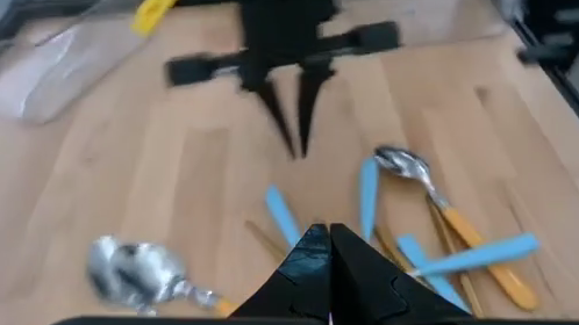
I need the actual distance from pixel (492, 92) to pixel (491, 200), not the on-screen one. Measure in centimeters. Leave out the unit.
15.7
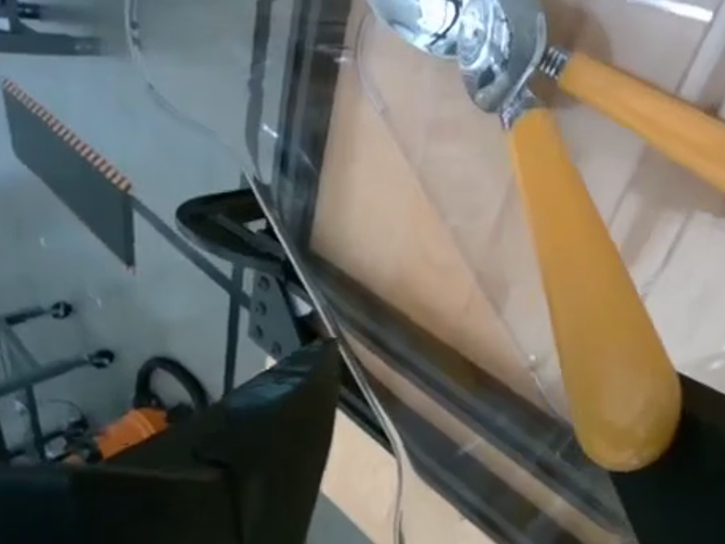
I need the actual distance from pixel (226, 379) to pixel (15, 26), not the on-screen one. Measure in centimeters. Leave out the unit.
173.3
